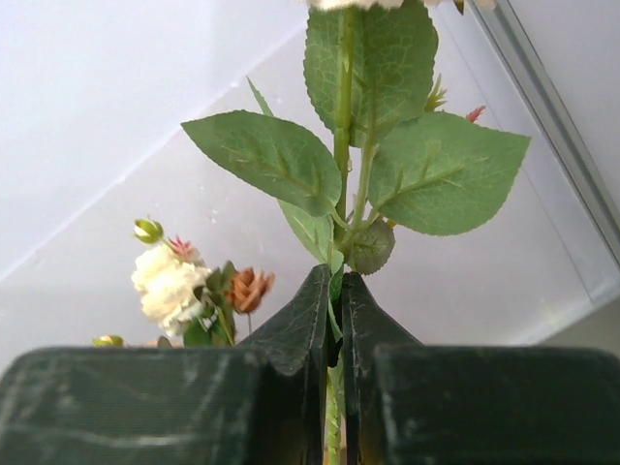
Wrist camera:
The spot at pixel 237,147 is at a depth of 0.109 meters.
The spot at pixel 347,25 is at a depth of 0.103 meters.
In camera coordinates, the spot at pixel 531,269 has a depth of 0.622 meters.
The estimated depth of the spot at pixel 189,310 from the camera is 0.407 meters.
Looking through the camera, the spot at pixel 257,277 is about 0.399 meters away.
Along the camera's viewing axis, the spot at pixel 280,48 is 0.534 meters out.
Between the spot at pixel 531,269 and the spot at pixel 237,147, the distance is 0.633 meters.
